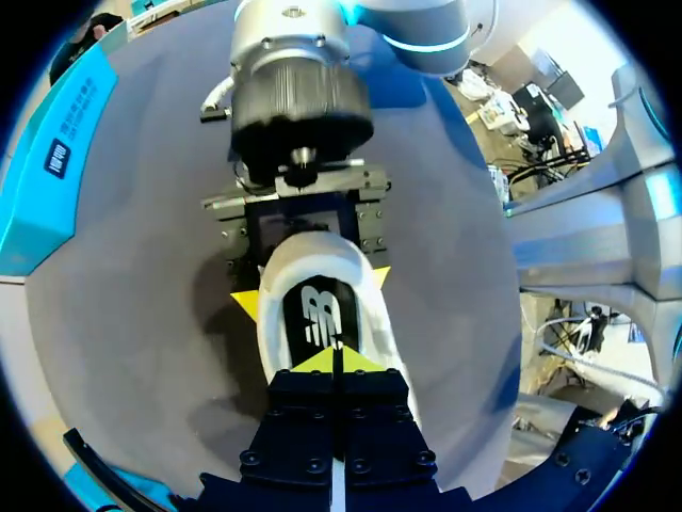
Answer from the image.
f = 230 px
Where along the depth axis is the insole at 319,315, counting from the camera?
approx. 171 millimetres
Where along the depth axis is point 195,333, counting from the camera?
approx. 183 millimetres
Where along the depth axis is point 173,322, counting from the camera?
approx. 178 millimetres
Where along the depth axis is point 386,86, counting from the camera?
approx. 258 millimetres
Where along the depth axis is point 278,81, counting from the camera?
approx. 64 millimetres
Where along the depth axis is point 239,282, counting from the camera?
approx. 143 millimetres
